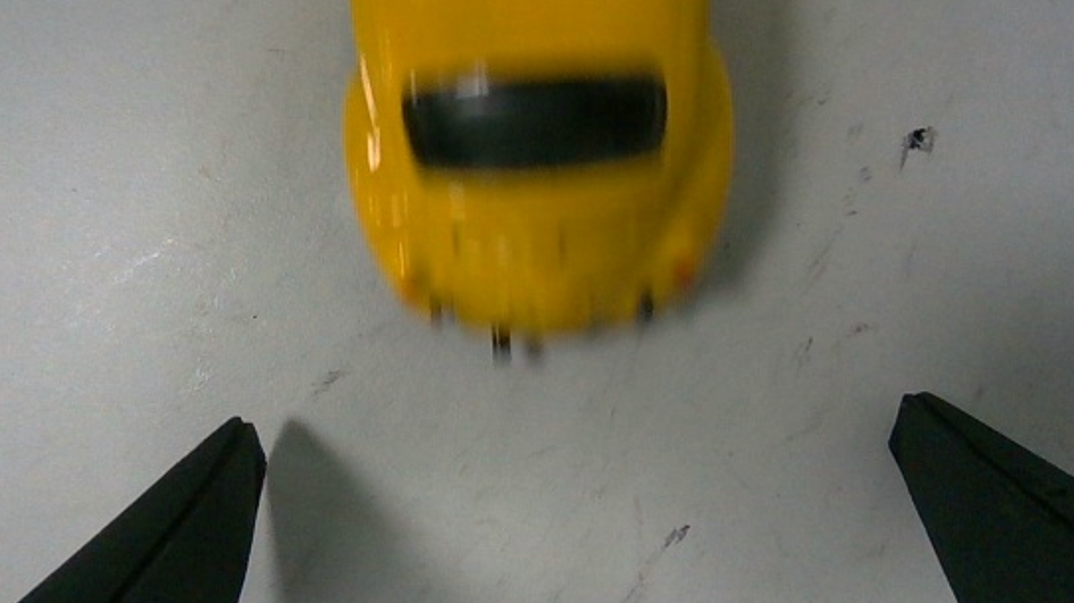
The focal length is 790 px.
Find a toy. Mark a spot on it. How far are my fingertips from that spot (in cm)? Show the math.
Where the fingertips would meet: pixel (543, 427), depth ≈ 10.0 cm
Toy: pixel (540, 103), depth ≈ 7.9 cm
Forward = object depth - fingertip depth = 7.9 - 10.0 = -2.1 cm
Right of the fingertips ≈ -0.2 cm
Down from the fingertips ≈ -3.7 cm
Distance = √(forward² + right² + down²) = √((-2.1)² + (-0.2)² + (-3.7)²) = 4.3 cm
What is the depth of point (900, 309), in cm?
10.8
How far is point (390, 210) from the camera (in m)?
0.090
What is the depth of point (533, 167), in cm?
8.1
